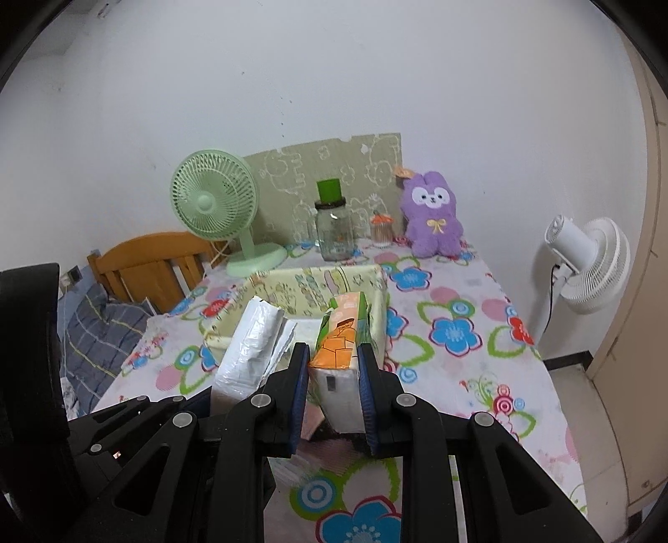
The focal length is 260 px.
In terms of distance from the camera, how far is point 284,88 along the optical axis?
1.712ft

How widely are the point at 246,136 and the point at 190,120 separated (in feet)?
0.71

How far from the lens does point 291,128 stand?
0.58 meters

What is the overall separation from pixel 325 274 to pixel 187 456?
32.2 cm

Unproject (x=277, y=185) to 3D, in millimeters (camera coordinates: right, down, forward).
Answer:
(-152, -284, 676)

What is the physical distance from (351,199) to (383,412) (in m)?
0.66

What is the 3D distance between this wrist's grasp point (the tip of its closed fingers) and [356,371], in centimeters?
2.6

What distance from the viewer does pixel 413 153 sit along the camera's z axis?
575 millimetres

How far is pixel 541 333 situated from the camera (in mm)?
613

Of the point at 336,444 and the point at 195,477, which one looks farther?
the point at 336,444

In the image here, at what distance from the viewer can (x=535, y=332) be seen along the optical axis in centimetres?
63.9

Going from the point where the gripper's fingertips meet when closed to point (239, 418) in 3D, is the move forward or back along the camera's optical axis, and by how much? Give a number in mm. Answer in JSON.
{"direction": "back", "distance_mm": 61}

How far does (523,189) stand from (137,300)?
5.253ft

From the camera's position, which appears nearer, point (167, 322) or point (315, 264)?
point (167, 322)

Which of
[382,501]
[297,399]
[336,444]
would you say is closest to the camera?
[297,399]

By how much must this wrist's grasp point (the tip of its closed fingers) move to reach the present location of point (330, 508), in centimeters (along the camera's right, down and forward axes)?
(-0.2, 17.0, 4.4)

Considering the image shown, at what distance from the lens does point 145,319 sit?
0.85 meters

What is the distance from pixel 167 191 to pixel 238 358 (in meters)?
0.86

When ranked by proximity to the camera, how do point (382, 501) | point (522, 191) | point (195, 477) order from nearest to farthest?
point (195, 477), point (382, 501), point (522, 191)

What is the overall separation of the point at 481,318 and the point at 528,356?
4.09 inches

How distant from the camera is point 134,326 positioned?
80.5 cm

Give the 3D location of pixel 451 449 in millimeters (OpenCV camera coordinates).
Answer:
(38, 51, 63)

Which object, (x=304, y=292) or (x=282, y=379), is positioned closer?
(x=282, y=379)

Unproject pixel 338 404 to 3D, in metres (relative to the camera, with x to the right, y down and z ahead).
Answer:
(0.003, 0.056, 0.113)

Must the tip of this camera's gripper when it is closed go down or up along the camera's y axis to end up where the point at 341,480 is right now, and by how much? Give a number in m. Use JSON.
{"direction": "down", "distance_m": 0.153}

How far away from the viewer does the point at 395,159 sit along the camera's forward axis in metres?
0.59

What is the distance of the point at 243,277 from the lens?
61.8cm
